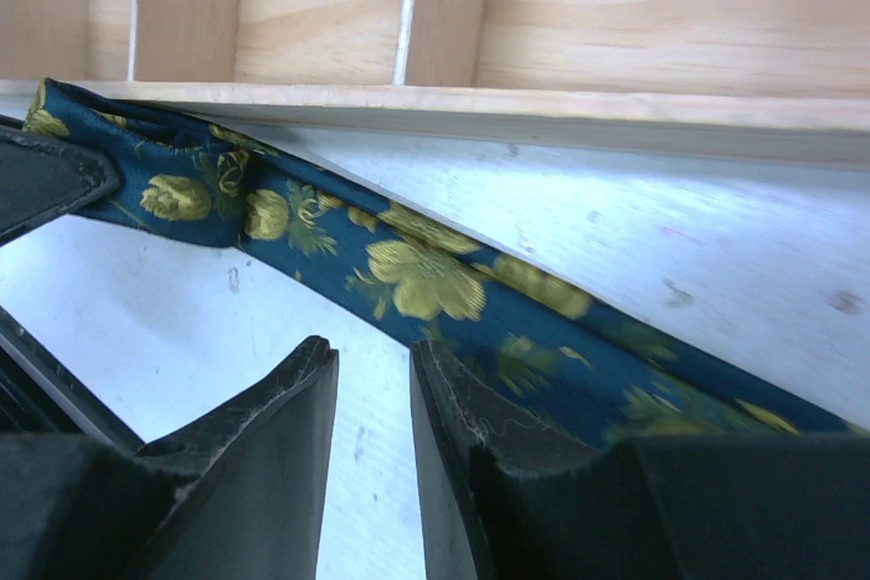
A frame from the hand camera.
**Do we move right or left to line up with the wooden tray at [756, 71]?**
Right for the wooden tray at [756, 71].

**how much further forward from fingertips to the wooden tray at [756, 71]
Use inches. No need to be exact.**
Close to 2 inches.

